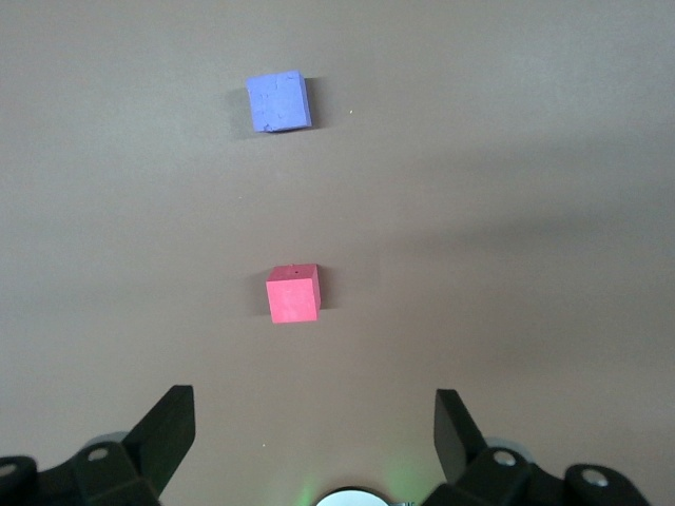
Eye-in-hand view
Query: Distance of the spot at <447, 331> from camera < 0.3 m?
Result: no
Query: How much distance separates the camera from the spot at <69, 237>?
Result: The depth at the spot at <69, 237> is 0.573 m.
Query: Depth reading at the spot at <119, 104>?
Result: Judging by eye, the spot at <119, 104> is 0.520 m from the camera.
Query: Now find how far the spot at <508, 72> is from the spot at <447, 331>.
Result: As the crow flies, the spot at <447, 331> to the spot at <508, 72> is 0.353 m.
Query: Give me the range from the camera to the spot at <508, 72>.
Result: Along the camera's viewing axis, the spot at <508, 72> is 0.496 m out.
